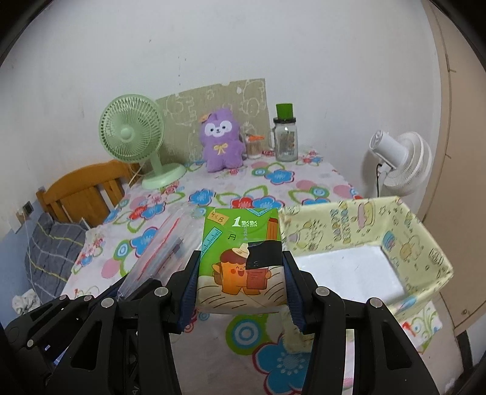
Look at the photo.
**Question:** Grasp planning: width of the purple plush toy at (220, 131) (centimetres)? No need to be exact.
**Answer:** Around 13 cm across.

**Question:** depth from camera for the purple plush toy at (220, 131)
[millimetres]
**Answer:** Its depth is about 563 mm.

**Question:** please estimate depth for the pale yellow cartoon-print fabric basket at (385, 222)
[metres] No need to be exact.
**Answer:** It's 0.23 m away.

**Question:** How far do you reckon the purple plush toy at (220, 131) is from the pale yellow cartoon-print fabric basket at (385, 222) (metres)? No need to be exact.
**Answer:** It's about 0.52 m.

